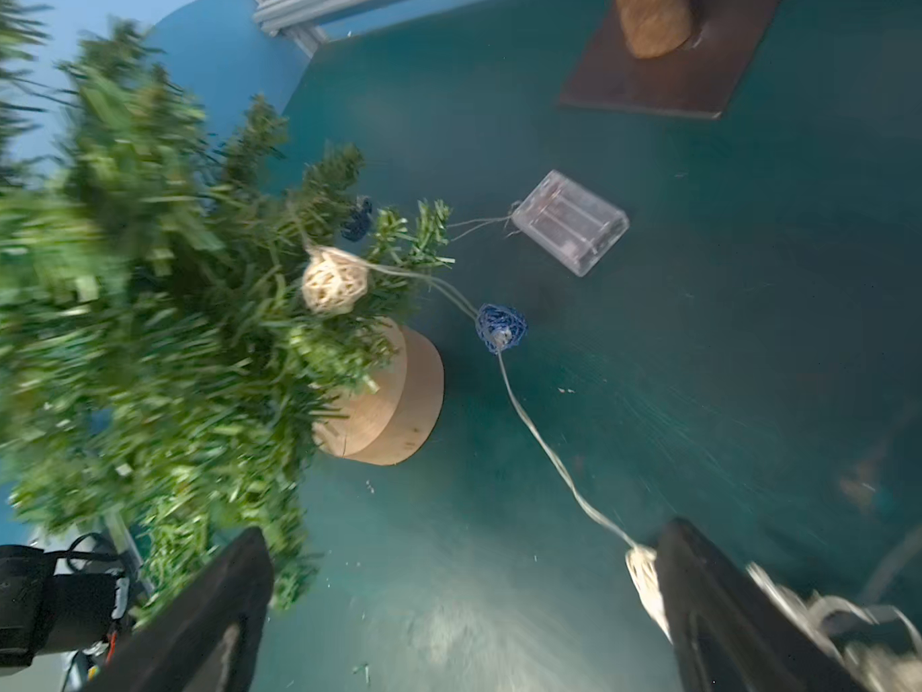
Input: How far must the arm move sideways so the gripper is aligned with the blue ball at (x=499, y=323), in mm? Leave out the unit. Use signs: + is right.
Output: +27
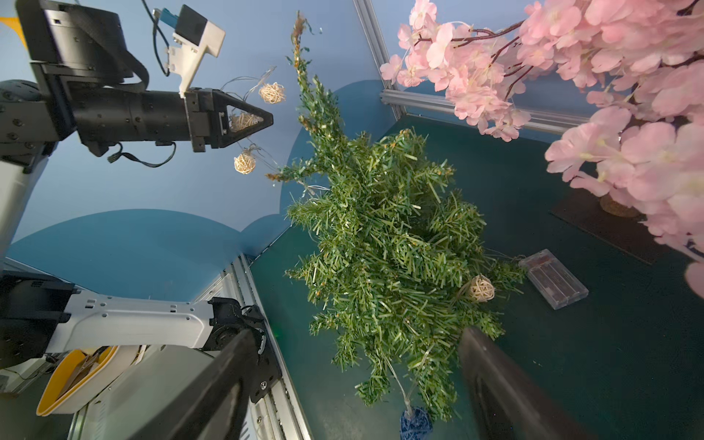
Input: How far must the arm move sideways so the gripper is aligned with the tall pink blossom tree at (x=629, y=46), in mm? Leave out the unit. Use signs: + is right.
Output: +237
